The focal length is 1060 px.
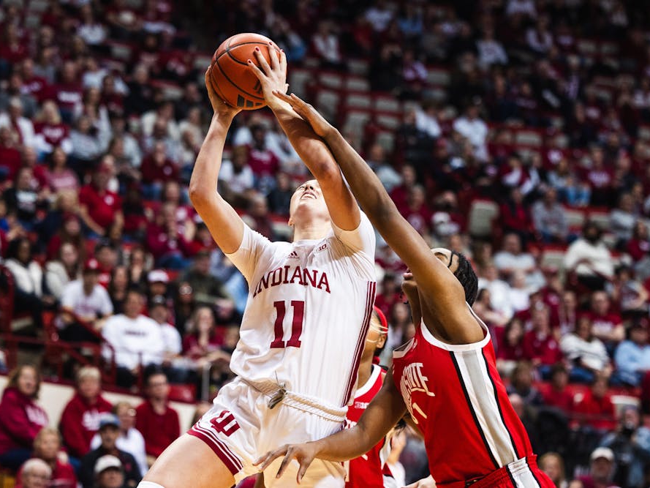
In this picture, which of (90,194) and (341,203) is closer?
(341,203)

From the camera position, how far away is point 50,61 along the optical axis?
1486 cm

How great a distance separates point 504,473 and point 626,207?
14.4 metres

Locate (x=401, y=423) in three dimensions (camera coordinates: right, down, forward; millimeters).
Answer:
(400, 934, 5529)

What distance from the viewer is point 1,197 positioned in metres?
11.7

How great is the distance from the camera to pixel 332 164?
14.9 feet

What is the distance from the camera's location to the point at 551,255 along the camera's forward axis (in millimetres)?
16214

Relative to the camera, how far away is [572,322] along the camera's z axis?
13909mm

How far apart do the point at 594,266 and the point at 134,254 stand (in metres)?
7.31

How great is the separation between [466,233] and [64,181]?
6.32 metres

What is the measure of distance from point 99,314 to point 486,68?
39.7ft

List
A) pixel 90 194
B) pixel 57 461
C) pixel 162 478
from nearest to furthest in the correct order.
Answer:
pixel 162 478
pixel 57 461
pixel 90 194

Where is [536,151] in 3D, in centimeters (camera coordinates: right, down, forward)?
(381, -166, 1912)

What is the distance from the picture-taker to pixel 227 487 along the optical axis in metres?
4.67

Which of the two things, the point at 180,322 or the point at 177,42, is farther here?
the point at 177,42

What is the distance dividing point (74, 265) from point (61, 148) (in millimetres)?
2209

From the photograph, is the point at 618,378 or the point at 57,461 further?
the point at 618,378

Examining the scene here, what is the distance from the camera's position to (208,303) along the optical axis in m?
11.7

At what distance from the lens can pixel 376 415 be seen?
4505 mm

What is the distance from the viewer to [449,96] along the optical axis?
785 inches

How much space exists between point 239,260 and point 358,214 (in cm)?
69

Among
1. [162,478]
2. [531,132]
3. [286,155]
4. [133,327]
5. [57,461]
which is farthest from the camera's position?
[531,132]

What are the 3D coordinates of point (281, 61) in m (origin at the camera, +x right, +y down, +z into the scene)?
(-0.20, -0.84, 4.90)
